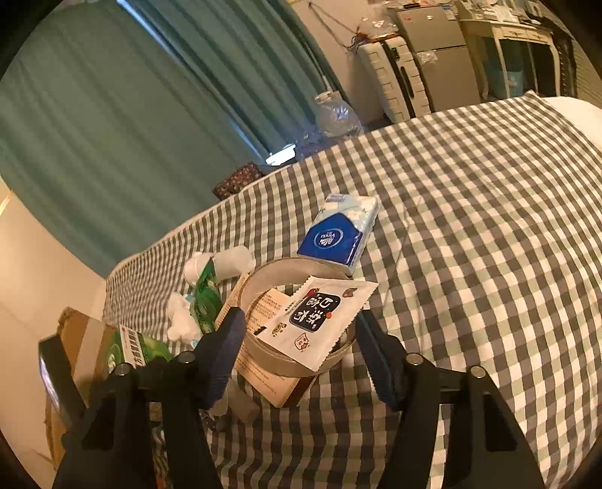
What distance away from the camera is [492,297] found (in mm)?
108

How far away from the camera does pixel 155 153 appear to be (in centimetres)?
96.2

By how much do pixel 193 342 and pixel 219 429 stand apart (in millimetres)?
93

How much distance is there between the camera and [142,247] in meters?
0.834

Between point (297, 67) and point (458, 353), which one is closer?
point (458, 353)

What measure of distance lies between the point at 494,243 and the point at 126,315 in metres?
0.589

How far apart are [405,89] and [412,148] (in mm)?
1233

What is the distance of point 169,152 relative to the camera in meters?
1.056

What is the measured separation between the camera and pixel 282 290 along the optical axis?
0.606 ft

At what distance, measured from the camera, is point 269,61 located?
1.270m

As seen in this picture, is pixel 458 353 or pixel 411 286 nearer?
pixel 458 353

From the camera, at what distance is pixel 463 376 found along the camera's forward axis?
0.061 meters

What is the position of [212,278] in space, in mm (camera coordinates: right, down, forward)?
(-90, 29, 224)

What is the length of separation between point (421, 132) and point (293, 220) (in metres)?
0.185

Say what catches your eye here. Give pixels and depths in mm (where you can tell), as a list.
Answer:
- sachet (320, 320)
- tape roll (288, 367): 124 mm

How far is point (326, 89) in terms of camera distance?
4.623ft

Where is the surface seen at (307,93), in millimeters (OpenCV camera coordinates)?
(50, -1189, 1455)

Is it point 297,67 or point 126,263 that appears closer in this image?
point 126,263
